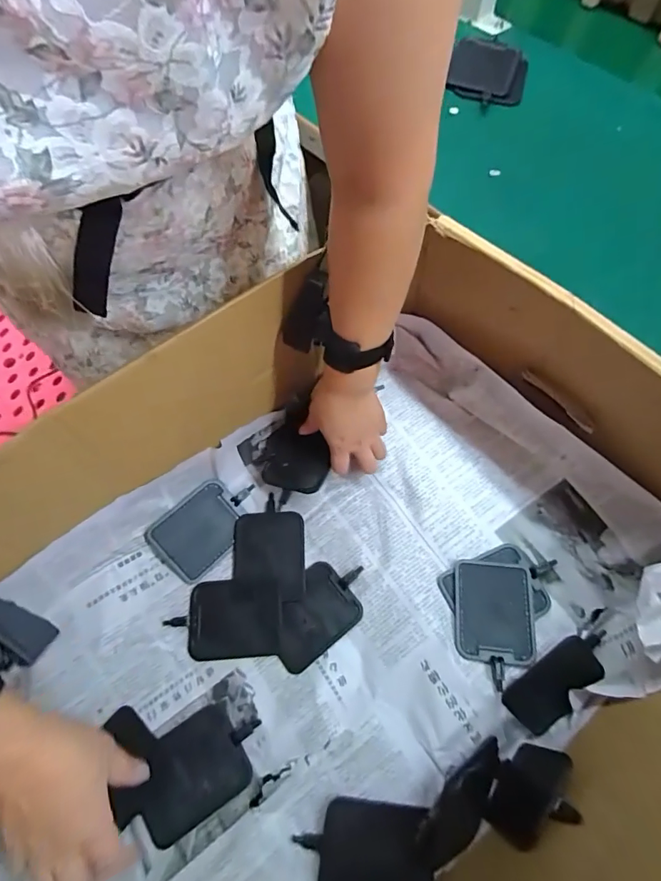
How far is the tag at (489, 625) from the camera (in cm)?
48.3
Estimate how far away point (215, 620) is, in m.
0.50
